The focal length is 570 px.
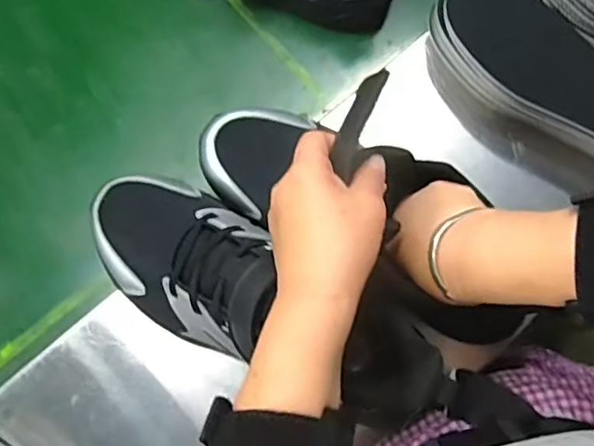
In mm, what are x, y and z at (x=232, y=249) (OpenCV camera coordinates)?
(-42, 16, 382)

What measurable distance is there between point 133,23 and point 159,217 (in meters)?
0.234

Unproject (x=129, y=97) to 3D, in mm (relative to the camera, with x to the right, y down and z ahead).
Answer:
(-154, -117, 521)

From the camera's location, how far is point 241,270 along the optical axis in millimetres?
371

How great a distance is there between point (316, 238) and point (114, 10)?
1.213 ft

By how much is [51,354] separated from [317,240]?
10.51 inches

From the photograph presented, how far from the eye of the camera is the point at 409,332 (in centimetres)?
36.4

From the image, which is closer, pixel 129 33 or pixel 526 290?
pixel 526 290

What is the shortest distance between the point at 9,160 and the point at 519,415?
456mm

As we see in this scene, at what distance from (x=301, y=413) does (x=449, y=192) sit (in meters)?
0.174

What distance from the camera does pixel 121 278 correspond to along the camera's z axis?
1.393 ft

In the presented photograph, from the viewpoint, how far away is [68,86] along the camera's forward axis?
0.525 metres

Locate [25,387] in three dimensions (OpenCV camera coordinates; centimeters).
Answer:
(-20.3, 12.0, 45.2)

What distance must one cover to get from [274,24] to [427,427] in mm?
372

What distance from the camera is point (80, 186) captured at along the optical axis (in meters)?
0.506

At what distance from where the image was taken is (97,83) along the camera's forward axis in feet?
1.720

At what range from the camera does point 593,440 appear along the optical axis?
0.287m

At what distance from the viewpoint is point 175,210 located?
0.406 m

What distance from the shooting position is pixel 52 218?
502mm

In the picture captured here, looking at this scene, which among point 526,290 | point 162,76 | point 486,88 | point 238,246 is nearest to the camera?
point 526,290

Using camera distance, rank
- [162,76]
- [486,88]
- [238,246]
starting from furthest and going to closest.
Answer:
[162,76], [486,88], [238,246]

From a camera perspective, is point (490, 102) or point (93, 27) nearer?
point (490, 102)

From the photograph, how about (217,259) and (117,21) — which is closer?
(217,259)
